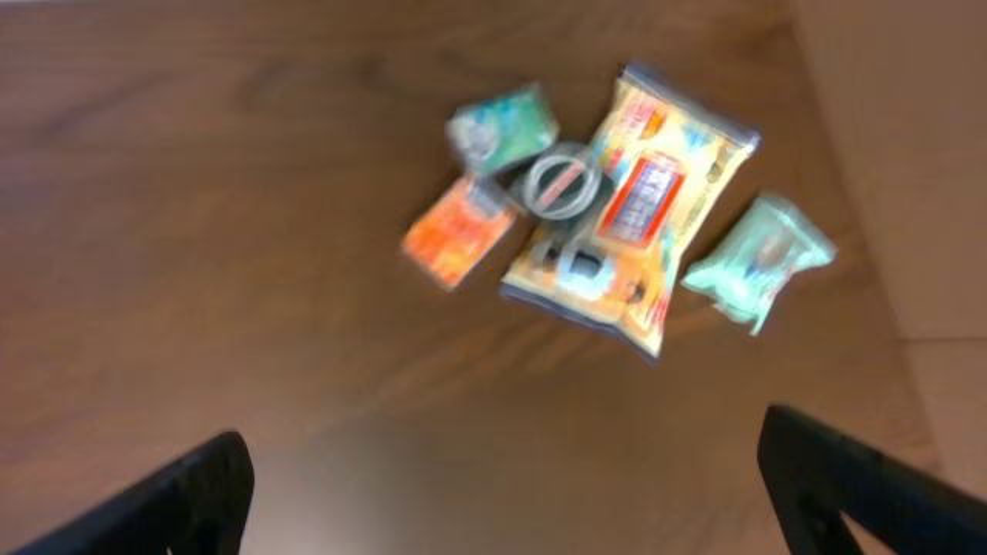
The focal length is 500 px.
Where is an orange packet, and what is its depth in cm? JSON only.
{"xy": [464, 224], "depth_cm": 38.4}
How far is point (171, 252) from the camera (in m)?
0.360
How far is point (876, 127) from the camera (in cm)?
48.1
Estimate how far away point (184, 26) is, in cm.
38.7
